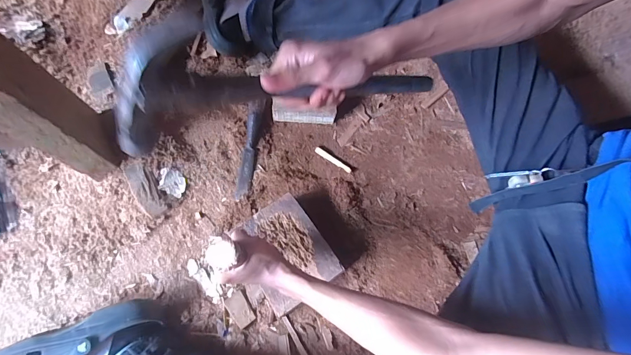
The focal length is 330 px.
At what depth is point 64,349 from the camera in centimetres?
52.0

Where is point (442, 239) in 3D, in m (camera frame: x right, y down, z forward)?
(0.246, 0.119, 0.636)

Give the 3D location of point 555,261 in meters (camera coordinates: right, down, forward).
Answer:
(0.298, 0.104, 0.407)

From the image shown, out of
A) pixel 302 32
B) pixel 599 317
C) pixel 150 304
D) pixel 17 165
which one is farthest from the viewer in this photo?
pixel 17 165

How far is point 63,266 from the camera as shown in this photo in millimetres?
660

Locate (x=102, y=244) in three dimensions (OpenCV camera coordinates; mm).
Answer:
(-416, 131, 660)

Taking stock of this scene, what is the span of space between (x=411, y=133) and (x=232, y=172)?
0.388 meters

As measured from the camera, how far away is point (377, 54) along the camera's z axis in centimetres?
33.1

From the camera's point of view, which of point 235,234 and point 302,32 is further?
point 302,32

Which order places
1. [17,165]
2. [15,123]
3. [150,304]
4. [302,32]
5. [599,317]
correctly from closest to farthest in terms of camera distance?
[599,317], [15,123], [150,304], [302,32], [17,165]

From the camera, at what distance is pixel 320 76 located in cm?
31.1

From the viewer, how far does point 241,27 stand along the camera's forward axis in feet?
2.359

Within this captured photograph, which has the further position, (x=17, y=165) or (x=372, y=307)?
(x=17, y=165)

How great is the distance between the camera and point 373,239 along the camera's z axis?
25.48 inches

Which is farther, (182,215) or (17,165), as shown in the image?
(17,165)

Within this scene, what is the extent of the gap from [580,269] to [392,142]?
16.00 inches

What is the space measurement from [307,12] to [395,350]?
23.59 inches

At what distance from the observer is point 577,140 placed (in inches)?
17.96

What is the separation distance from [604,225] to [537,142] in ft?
0.504

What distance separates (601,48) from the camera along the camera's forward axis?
2.409ft

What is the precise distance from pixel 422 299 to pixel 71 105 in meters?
0.714

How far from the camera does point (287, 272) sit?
459mm

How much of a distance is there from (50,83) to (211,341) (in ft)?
1.688
